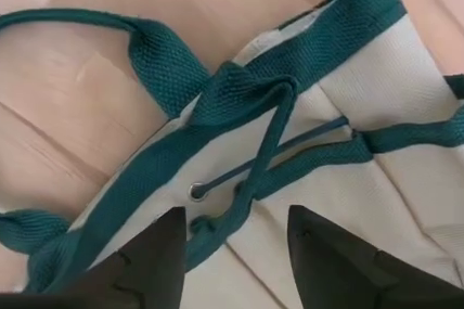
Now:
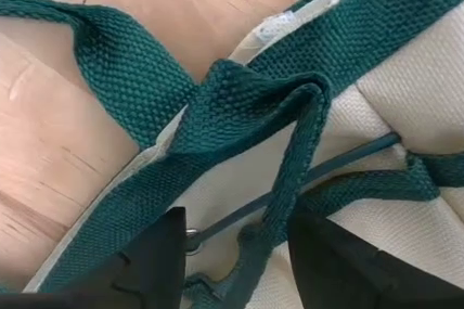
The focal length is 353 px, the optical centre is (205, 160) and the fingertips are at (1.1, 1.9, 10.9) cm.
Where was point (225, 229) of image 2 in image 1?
[224, 183]
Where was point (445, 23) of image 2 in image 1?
[373, 44]
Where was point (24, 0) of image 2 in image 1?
[98, 13]
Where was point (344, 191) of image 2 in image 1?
[309, 159]
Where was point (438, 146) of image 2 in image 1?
[371, 125]
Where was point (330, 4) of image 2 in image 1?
[303, 28]
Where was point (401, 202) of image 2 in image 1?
[348, 165]
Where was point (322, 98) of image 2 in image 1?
[292, 92]
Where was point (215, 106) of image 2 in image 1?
[222, 94]
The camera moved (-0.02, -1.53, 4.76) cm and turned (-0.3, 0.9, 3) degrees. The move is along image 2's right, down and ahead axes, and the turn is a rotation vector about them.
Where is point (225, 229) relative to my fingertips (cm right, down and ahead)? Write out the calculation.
Match in image 1: (224, 183)
Lens distortion: small
Corrected for the turn = (224, 183) rotated by (0.3, -0.9, -3) degrees = (220, 180)
Shift in y = 180 - 229 = -49 px
Pixels from centre = 180 - 160 = 20 px
Depth = (focal length × move down - pixels from centre × move ahead) / shift = (353 × (-1.53) - 20 × 4.76) / (-49) = (-540.09 - 95.2) / (-49) = -635.29 / (-49) = 13.0 cm
Right of the camera = (x - centre x) × depth / focal length = (225 - 205) × 13.0 / 353 = 0.7 cm
Down from the camera = (y - centre y) × depth / focal length = (229 - 160) × 13.0 / 353 = 2.5 cm
From the fingertips = (right, down, depth) - fingertips = (0.7, 2.5, 13.0) - (1.1, 1.9, 10.9) = (-0.4, 0.6, 2.1) cm
Would closing now pinch that exact spot? no
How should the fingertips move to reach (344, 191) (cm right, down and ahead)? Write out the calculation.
Match in image 1: (309, 159)
Lens distortion: small
Corrected for the turn = (309, 159) rotated by (0.3, -0.9, -3) degrees = (303, 152)
Shift in x = 303 - 344 = -41 px
Pixels from centre = 303 - 205 = 98 px
Depth = (focal length × move right - pixels from centre × move ahead) / shift = (353 × (-0.02) - 98 × 4.76) / (-41) = (-7.06 - 466.48) / (-41) = -473.54 / (-41) = 11.5 cm
Right of the camera = (x - centre x) × depth / focal length = (344 - 205) × 11.5 / 353 = 4.5 cm
Down from the camera = (y - centre y) × depth / focal length = (191 - 160) × 11.5 / 353 = 1.0 cm
From the fingertips = (right, down, depth) - fingertips = (4.5, 1.0, 11.5) - (1.1, 1.9, 10.9) = (3.4, -0.9, 0.6) cm
Would closing now pinch that exact spot? maybe
